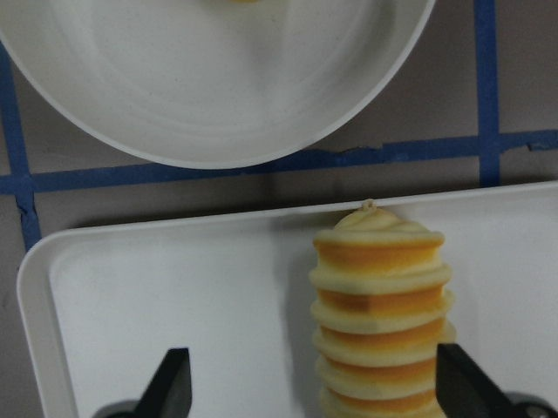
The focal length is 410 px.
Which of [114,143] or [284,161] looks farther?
[284,161]

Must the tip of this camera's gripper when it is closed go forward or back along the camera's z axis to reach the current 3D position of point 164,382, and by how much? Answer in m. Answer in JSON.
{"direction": "back", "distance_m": 0.040}

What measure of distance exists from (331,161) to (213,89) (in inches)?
2.67

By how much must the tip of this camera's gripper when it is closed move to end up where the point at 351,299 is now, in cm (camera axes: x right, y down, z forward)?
(1.8, -1.9, 1.1)

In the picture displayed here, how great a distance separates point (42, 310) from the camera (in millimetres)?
218

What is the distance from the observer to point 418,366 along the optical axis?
0.172 meters

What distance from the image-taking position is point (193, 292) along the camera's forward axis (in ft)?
0.710

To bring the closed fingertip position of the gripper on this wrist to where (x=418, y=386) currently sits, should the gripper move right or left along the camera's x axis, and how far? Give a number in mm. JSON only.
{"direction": "right", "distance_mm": 46}

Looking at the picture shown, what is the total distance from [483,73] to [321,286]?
12.8 centimetres

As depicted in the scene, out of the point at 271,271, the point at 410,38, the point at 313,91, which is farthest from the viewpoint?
the point at 271,271

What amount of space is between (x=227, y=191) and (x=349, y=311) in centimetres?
8.5

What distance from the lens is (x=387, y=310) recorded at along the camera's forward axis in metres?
0.168

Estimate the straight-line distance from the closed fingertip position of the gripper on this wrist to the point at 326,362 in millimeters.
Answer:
34

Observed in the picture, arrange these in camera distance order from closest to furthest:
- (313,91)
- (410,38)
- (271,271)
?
(410,38), (313,91), (271,271)

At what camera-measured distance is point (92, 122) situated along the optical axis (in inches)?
7.12

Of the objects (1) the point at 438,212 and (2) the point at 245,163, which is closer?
(2) the point at 245,163

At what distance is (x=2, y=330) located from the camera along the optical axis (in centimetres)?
22.6

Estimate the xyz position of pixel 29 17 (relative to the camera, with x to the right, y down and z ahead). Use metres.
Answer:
(-0.114, -0.087, 0.182)

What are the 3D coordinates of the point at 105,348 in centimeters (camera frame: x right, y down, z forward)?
(-9.7, 7.8, 22.4)

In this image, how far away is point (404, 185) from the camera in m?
0.204

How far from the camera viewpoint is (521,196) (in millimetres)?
198

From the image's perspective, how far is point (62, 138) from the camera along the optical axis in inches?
8.15

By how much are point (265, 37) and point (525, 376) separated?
22.1 cm

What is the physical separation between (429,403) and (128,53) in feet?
0.697

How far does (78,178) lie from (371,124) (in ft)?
0.501

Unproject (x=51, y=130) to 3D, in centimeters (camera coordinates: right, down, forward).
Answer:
(-11.7, -4.0, 20.6)

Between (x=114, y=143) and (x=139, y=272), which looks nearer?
(x=114, y=143)
